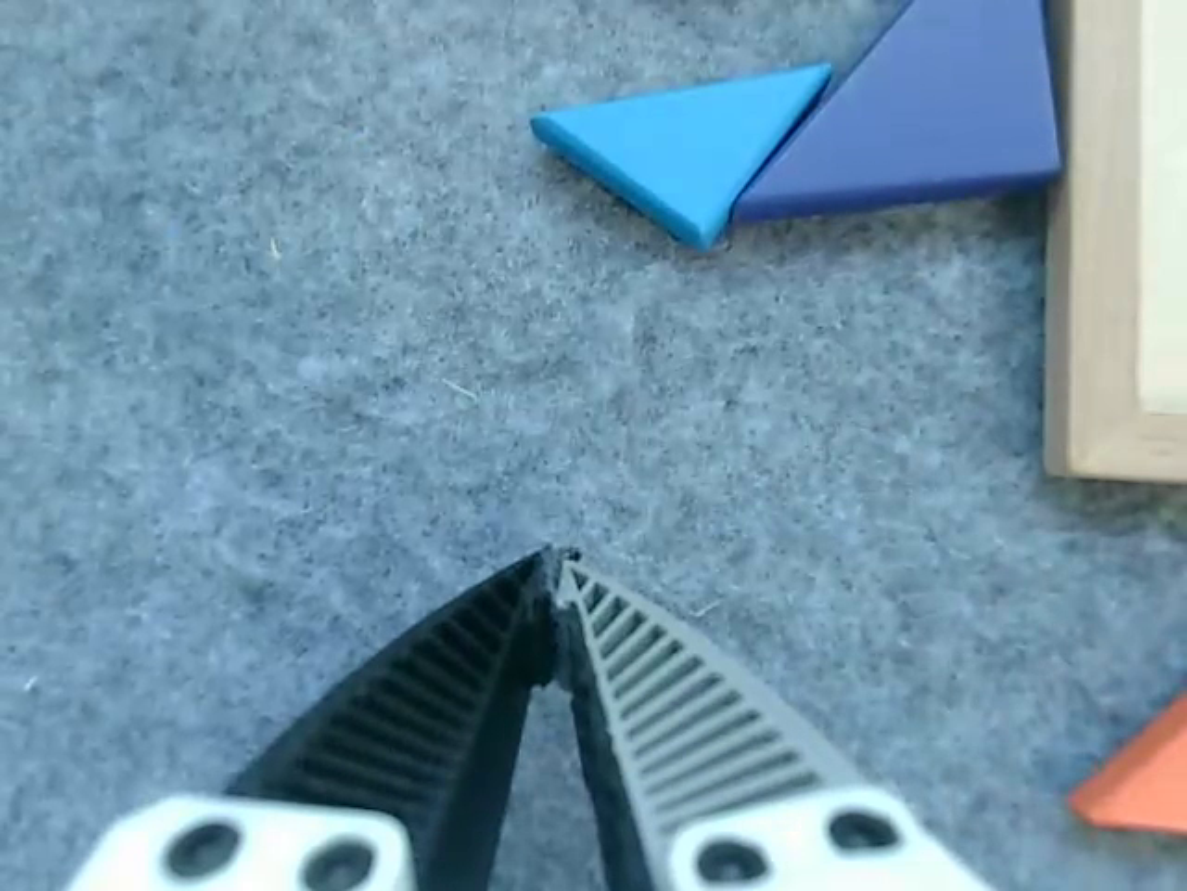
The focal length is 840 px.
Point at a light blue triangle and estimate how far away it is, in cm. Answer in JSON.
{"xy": [696, 140], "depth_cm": 12.6}
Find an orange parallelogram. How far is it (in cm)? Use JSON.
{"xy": [1141, 782], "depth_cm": 11.3}
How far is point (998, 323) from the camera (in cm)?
12.7
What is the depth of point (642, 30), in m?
0.14
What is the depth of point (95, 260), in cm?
14.6
